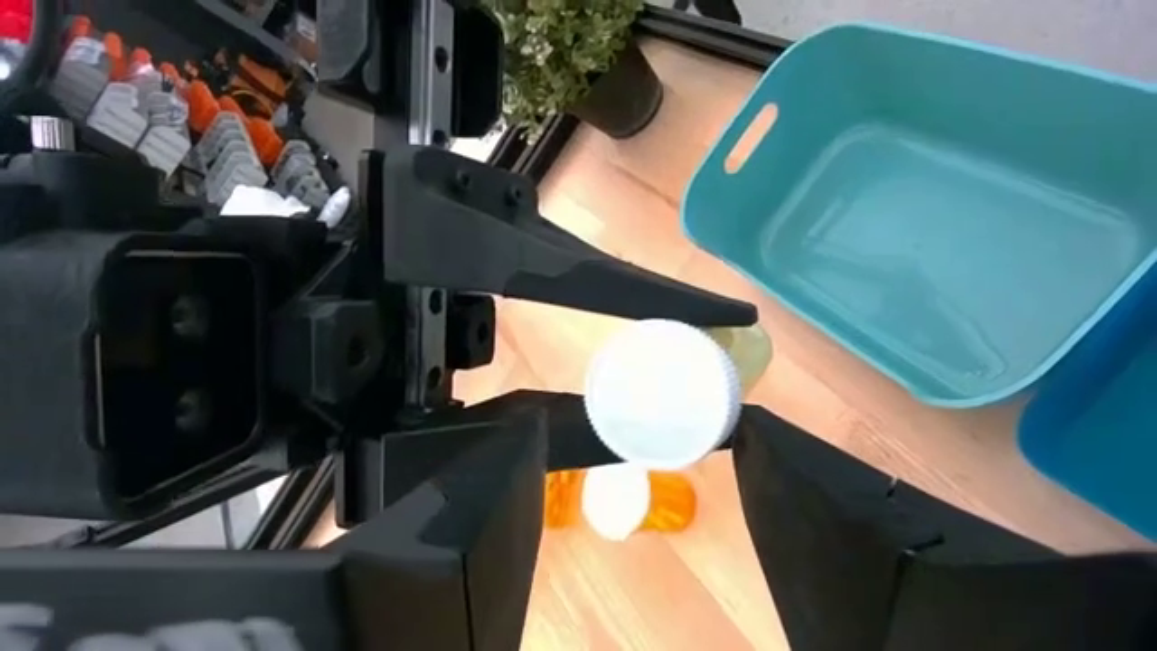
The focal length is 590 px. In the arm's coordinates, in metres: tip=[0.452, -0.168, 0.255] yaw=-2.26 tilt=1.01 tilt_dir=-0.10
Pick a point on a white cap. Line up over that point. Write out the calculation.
White cap: at (660, 391)
Where the gripper would land: (636, 428)
Offset right in the image ≈ 0.011 m
Offset up in the image ≈ 0.003 m
Image right, in the arm's axes = (cos(yaw), sin(yaw)) = (cos(-2.26), sin(-2.26)) = (-0.636, -0.772)
Image up, in the arm's axes = (-sin(yaw), cos(yaw)) = (0.772, -0.636)
Move = offset right · image right + offset up · image up = 0.011 · (-0.636, -0.772) + 0.003 · (0.772, -0.636) = (-0.005, -0.010) m
New position = tip + move = (0.452, -0.168) + (-0.005, -0.010) = (0.447, -0.178) m
Length of the move = √((-0.005)² + (-0.010)²) = 0.011 m
Lined up before the move (within 0.02 m)? 0.011 < 0.02, so yes
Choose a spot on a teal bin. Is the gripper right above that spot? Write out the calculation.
Teal bin: at (940, 235)
Where the gripper would land: (636, 428)
Offset right in the image ≈ 0.032 m
Offset up in the image ≈ 0.151 m
Image right, in the arm's axes = (cos(yaw), sin(yaw)) = (cos(-2.26), sin(-2.26)) = (-0.636, -0.772)
Image up, in the arm's axes = (-sin(yaw), cos(yaw)) = (0.772, -0.636)
Move = offset right · image right + offset up · image up = 0.032 · (-0.636, -0.772) + 0.151 · (0.772, -0.636) = (0.096, -0.121) m
New position = tip + move = (0.452, -0.168) + (0.096, -0.121) = (0.548, -0.289) m
Length of the move = √(0.096² + (-0.121)²) = 0.154 m
Lined up (within 0.02 m)? 0.154 ≥ 0.02, so no
